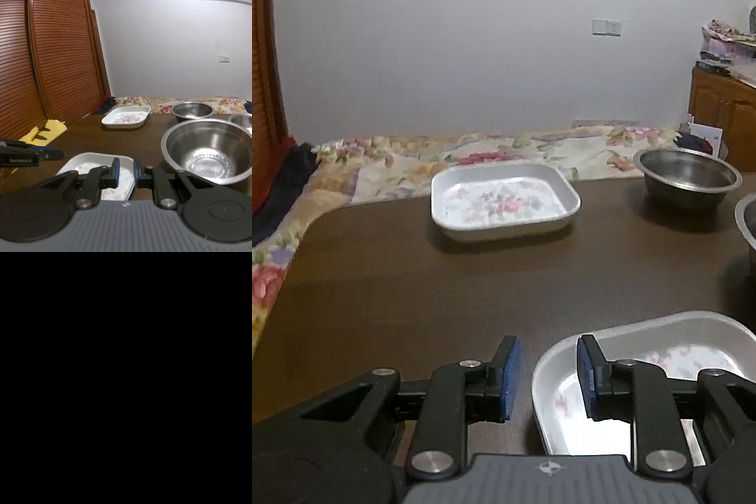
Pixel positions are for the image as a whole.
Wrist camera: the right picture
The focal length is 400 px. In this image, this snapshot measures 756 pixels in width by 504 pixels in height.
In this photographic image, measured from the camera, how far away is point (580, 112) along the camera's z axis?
6.946 ft

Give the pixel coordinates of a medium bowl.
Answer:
(686, 175)

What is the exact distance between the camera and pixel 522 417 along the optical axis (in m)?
0.207

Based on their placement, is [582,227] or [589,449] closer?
[589,449]

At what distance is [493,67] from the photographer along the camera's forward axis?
192.5 centimetres

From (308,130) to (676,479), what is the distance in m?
2.347

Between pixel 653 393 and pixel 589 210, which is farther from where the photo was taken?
pixel 589 210

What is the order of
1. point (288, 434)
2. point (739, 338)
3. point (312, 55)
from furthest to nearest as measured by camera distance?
point (312, 55), point (739, 338), point (288, 434)

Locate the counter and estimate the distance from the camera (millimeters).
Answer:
(389, 284), 317 millimeters

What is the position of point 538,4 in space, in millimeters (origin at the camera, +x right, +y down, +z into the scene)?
(141, -1289, 1761)

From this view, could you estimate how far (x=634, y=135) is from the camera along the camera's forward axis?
1.402m

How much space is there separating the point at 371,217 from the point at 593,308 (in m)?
0.263

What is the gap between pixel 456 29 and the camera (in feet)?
5.887

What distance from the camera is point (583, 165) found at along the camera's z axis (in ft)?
3.984

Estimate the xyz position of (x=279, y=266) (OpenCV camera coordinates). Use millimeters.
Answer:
(-461, 29, 712)

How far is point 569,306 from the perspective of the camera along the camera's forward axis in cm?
28.5

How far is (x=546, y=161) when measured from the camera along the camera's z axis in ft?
4.124

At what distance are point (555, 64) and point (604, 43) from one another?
302 millimetres

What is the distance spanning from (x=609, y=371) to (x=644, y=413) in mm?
31
